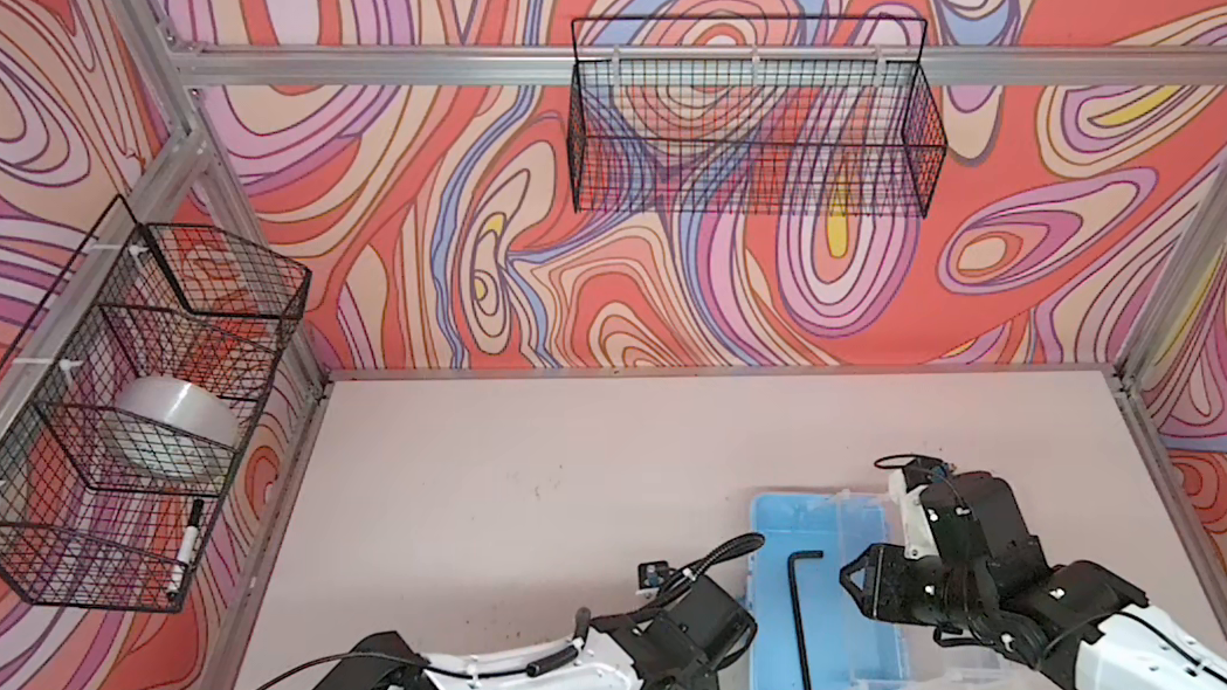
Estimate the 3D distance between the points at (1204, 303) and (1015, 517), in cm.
70.2
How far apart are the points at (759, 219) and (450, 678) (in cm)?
78.4
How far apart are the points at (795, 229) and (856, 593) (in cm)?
53.9
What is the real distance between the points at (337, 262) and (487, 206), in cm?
22.5
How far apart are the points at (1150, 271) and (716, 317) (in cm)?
59.3
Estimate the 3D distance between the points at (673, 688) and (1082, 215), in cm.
83.8
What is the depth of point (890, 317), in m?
1.219
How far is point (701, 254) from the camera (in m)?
1.139
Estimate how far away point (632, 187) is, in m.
1.059
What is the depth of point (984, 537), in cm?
62.4
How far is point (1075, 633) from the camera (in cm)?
55.9
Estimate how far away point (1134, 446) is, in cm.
116.4
